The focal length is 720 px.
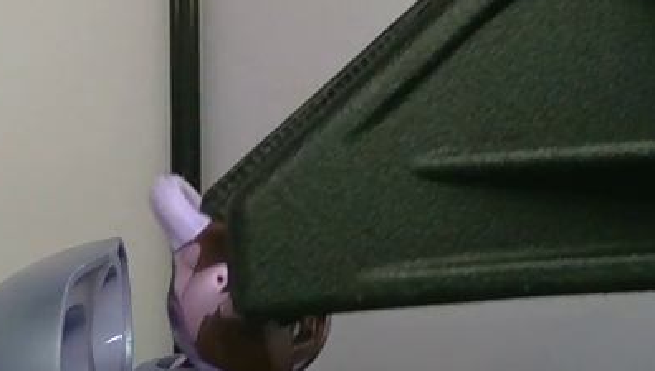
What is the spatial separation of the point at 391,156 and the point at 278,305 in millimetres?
19

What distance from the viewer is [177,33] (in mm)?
903

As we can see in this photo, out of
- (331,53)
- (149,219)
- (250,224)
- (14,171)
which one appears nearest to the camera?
(250,224)

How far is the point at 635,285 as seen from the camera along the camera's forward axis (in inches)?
3.13

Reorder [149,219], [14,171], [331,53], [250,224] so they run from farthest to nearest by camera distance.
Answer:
[149,219]
[331,53]
[14,171]
[250,224]

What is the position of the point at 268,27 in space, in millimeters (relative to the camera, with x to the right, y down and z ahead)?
(-72, -190, 853)

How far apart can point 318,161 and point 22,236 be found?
0.739 metres

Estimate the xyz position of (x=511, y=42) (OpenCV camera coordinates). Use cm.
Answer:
(2.0, -1.6, 8.1)

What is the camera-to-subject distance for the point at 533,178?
0.262 feet

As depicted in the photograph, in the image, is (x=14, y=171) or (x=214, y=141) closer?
(x=14, y=171)

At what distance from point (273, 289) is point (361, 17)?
2.409 feet

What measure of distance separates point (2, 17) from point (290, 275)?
72.6 cm

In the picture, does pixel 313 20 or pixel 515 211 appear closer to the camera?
pixel 515 211

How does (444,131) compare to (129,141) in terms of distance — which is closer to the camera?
(444,131)

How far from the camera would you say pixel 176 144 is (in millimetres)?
920

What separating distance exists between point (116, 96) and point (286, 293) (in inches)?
31.95

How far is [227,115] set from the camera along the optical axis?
2.950 ft

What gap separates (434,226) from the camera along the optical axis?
0.078 meters

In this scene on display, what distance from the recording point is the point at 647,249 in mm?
81

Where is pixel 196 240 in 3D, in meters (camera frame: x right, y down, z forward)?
(-0.015, 0.006, 0.082)

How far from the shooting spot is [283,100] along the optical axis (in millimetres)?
849

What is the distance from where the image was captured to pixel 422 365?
78.0cm
